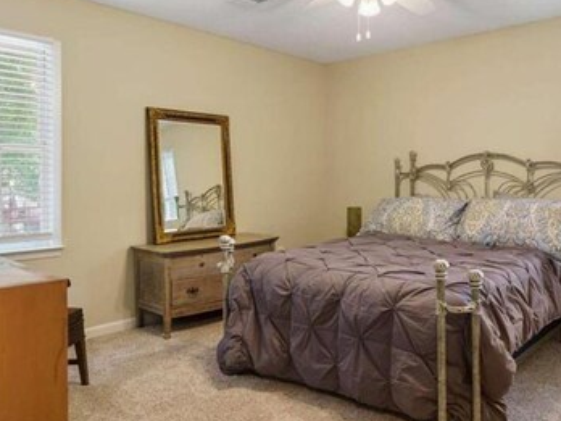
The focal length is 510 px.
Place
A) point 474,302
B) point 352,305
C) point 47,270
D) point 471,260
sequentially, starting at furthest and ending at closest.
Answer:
point 47,270 → point 471,260 → point 352,305 → point 474,302

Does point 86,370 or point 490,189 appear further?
point 490,189

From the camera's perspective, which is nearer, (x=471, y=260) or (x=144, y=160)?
(x=471, y=260)

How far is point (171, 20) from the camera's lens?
4407 mm

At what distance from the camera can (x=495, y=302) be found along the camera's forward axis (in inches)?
95.1

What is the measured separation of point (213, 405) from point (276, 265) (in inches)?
33.0

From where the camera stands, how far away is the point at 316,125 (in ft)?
18.8

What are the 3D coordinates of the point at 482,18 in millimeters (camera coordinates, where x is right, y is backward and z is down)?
(1645, -3949, -1562)

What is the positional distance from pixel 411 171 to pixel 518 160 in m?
1.07

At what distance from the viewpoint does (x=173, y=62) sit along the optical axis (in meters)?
4.53

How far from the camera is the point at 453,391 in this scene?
2264mm

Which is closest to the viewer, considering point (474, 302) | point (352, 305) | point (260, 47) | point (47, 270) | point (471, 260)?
point (474, 302)

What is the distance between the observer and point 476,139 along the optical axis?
4428 millimetres

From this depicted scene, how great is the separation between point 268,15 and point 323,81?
5.75 feet

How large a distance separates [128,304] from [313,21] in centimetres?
275

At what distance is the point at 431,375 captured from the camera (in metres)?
2.30

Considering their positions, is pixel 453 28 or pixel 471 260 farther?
pixel 453 28

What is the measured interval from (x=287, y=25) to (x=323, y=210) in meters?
2.19

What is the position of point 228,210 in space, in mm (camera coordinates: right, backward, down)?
(-460, -4895, -3)

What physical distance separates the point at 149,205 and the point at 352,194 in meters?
2.17

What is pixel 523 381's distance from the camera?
113 inches

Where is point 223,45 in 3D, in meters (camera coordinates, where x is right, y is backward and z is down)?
(-0.50, -4.85, -1.52)

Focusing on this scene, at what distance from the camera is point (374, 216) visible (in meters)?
4.52
